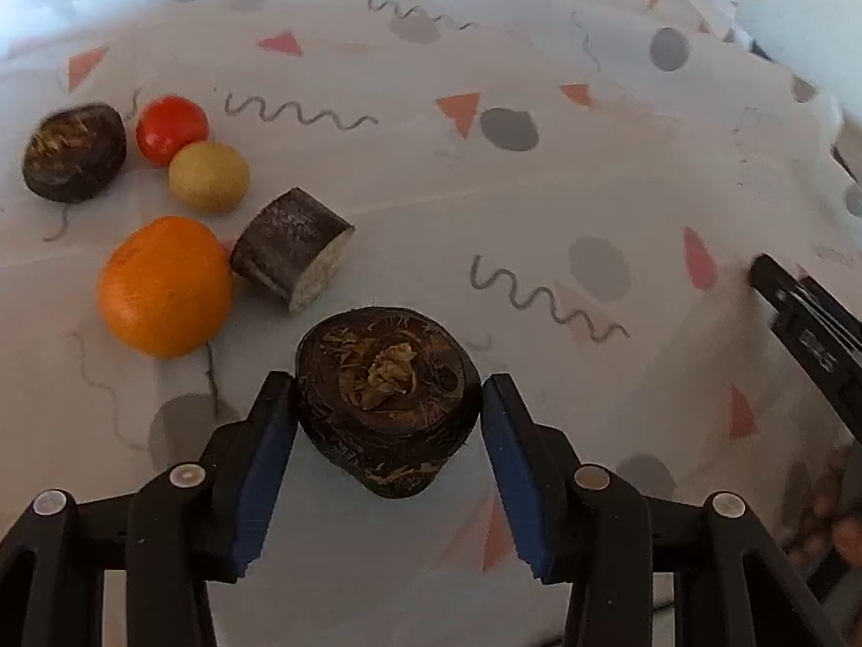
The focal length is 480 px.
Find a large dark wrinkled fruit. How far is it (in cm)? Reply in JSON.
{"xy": [389, 391], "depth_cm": 10.7}
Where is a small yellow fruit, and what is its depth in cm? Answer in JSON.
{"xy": [206, 177], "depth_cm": 15.2}
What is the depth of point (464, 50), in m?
0.249
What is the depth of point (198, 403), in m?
0.131
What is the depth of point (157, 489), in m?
0.068
